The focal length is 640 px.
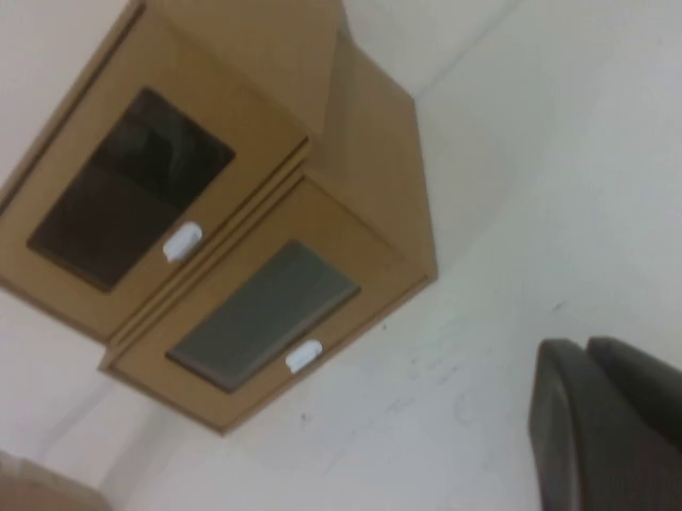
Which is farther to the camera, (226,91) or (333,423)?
(333,423)

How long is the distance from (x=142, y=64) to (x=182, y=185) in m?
0.091

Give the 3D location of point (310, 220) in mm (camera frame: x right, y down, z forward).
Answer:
(-16, -31, 475)

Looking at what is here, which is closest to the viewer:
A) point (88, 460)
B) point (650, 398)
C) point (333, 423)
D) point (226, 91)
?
point (650, 398)

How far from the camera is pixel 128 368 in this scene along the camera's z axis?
1.915 feet

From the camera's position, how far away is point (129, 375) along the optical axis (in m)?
0.589

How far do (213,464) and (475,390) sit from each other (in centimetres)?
33.7

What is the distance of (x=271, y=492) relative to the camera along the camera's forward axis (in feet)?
1.700

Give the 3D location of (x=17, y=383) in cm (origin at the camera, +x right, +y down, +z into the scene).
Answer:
(-58.2, 22.4, 120.0)

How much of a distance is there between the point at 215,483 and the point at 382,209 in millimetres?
310

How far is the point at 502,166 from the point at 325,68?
0.544ft

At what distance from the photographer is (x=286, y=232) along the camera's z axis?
0.482 metres

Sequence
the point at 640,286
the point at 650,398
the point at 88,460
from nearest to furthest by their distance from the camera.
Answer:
the point at 650,398, the point at 640,286, the point at 88,460

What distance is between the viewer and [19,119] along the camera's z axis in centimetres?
81.1

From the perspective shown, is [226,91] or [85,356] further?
[85,356]

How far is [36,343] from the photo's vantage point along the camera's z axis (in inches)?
44.42

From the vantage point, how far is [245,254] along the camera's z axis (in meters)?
0.496

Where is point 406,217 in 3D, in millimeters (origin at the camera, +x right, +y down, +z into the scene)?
(61, -37, 528)

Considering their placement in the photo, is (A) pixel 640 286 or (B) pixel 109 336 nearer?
(A) pixel 640 286

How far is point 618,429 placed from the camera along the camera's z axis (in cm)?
8.4

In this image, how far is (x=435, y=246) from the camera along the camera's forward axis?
1.763 ft

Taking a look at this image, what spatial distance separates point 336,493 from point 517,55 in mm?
438

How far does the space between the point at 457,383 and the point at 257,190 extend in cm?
19.4
